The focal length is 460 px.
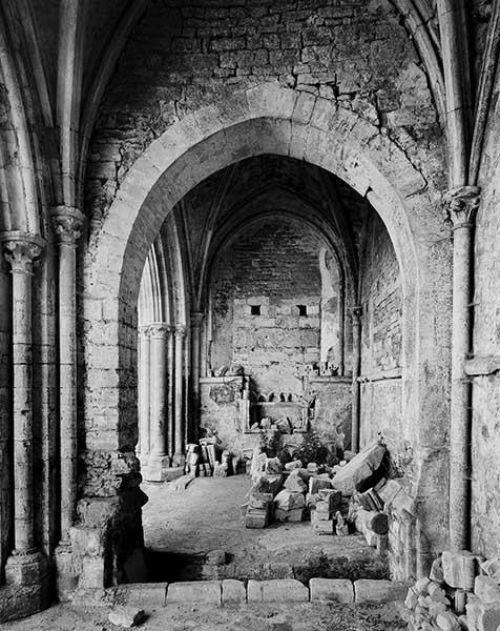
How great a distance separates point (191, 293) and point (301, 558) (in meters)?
6.71

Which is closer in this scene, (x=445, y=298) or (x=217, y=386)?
(x=445, y=298)

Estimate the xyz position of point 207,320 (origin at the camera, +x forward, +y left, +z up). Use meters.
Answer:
(11.21, 1.03, -0.11)

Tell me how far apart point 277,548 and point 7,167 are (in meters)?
4.79

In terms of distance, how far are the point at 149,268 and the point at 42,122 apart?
17.9 ft

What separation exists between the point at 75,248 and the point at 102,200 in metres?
0.55

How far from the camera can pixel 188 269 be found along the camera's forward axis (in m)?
10.3

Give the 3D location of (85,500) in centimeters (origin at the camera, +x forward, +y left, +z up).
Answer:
(433, 154, -173)

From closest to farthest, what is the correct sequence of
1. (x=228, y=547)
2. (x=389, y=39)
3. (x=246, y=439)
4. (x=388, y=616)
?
1. (x=388, y=616)
2. (x=389, y=39)
3. (x=228, y=547)
4. (x=246, y=439)

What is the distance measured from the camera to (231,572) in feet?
15.7

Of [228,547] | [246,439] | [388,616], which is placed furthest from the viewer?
[246,439]

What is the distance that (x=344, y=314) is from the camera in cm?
1080

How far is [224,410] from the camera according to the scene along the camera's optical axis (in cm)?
1084

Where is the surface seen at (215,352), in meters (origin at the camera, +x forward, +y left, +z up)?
(11.33, 0.84, -0.91)

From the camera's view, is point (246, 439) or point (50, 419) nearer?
point (50, 419)

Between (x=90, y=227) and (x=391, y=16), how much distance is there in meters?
3.49

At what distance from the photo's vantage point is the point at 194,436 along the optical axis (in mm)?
10711

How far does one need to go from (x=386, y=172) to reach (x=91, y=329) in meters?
3.17

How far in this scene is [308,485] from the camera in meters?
7.16

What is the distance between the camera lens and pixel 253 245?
37.7 feet

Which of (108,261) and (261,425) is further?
(261,425)

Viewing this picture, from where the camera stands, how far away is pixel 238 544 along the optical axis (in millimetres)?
5484

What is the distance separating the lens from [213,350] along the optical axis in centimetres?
1130
